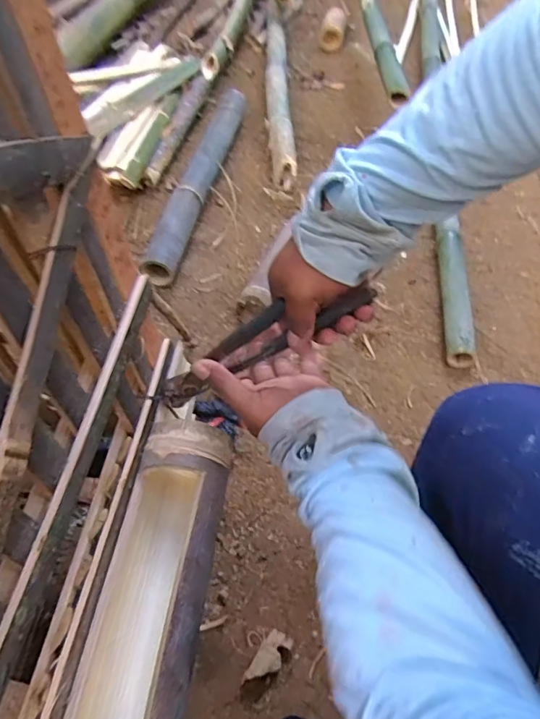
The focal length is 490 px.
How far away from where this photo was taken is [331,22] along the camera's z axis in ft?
7.145

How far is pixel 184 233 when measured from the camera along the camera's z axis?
1242 mm

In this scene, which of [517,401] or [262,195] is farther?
[262,195]

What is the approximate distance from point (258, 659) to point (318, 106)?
1.770m

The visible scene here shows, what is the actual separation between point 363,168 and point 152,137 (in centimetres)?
135.4

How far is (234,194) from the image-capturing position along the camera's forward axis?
4.753 feet

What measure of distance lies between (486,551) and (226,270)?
3.035ft

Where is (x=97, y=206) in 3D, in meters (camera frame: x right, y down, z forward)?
(-0.127, -0.112, 0.362)

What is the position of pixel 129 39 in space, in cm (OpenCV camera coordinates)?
(-63.4, -144.9, 222.9)

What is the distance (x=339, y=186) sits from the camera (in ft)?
1.104

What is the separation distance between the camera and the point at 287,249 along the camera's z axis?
1.230 ft

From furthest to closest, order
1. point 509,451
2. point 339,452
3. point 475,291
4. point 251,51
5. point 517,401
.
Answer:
1. point 251,51
2. point 475,291
3. point 517,401
4. point 509,451
5. point 339,452

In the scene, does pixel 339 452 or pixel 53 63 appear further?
pixel 339 452

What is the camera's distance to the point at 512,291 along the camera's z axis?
117.4cm

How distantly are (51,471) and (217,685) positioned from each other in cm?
51.1

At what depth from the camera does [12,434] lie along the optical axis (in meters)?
0.269

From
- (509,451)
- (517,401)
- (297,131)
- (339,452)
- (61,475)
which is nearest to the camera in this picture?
(61,475)

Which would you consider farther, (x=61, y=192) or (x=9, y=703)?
(x=9, y=703)

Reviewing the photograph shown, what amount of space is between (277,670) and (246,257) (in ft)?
2.981

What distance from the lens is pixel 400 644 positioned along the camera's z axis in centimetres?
27.5

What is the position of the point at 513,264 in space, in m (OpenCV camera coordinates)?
(0.606, -0.237, 1.225)

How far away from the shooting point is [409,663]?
0.879ft

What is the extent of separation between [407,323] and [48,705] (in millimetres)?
950
